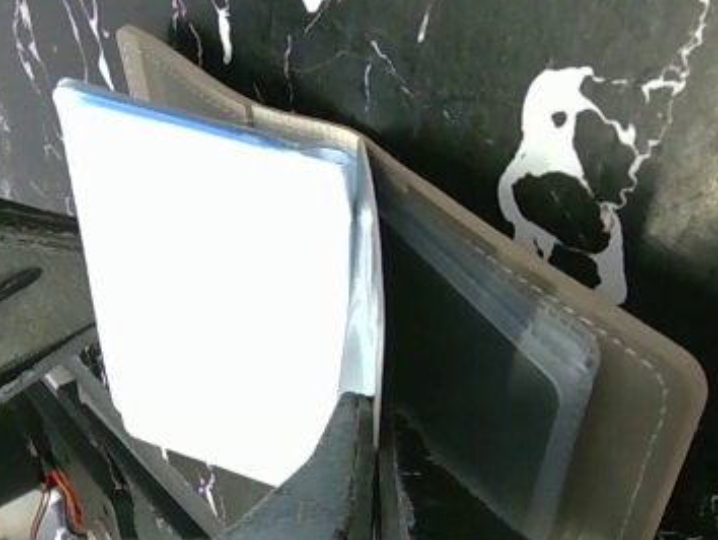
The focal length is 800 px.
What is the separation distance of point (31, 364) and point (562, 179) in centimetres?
16.1

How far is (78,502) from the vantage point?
0.406 meters

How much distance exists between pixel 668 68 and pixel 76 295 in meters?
0.170

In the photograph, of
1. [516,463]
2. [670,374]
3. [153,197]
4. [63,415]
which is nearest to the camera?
[670,374]

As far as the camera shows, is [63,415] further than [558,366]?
Yes

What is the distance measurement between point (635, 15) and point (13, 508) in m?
0.446

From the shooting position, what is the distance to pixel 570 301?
122 mm

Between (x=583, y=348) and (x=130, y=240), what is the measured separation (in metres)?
0.103

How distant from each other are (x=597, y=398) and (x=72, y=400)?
1.041ft

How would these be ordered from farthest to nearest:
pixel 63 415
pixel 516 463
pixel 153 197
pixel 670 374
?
pixel 63 415
pixel 153 197
pixel 516 463
pixel 670 374

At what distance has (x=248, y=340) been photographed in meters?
0.177

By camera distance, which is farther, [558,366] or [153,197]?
[153,197]

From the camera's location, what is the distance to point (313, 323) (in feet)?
0.546

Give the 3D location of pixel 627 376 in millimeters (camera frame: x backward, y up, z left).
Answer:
(-117, -16, -40)

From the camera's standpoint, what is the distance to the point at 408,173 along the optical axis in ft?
0.461

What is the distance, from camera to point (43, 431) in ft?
1.336

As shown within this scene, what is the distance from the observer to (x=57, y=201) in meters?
0.296

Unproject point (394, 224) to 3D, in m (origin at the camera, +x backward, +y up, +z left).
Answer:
(-0.148, 0.008, -0.007)

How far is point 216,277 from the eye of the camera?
0.172 metres

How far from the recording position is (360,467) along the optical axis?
104mm

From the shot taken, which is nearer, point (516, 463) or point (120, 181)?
point (516, 463)

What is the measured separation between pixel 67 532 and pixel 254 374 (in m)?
0.311

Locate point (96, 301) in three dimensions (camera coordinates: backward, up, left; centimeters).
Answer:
(-19.3, -0.8, 6.3)
